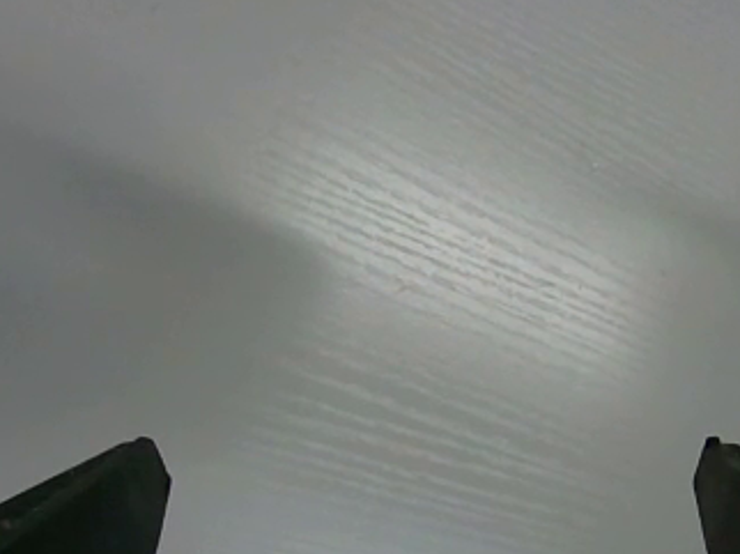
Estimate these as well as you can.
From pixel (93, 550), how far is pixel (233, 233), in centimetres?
13.8 centimetres.

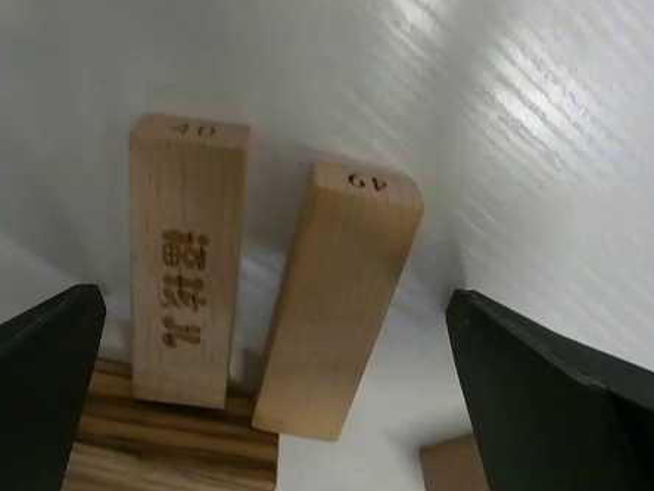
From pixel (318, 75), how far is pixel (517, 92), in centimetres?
4.4 centimetres.

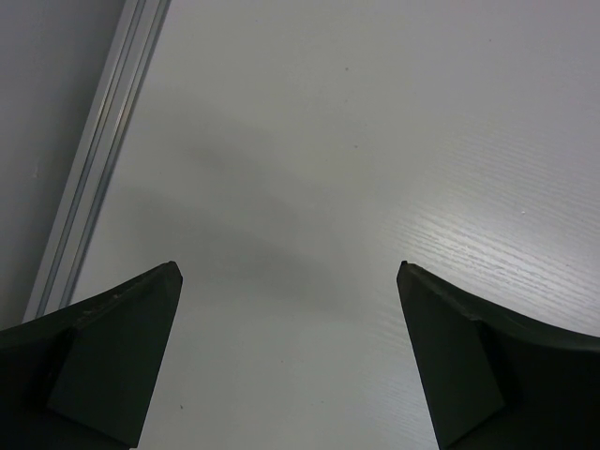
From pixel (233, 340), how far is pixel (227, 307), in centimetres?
2.4 centimetres.

